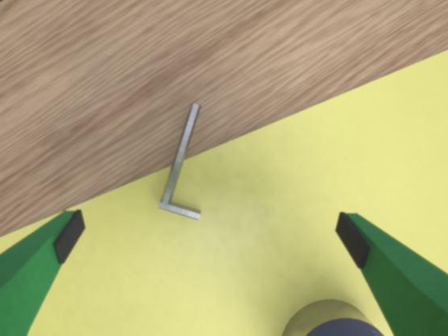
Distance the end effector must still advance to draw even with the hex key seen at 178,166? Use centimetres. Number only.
4.6
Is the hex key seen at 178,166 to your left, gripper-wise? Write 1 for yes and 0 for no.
1
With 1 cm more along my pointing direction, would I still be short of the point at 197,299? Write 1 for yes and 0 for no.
1
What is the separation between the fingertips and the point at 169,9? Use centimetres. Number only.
10.7
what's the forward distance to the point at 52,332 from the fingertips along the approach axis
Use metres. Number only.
0.013
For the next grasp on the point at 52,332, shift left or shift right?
left
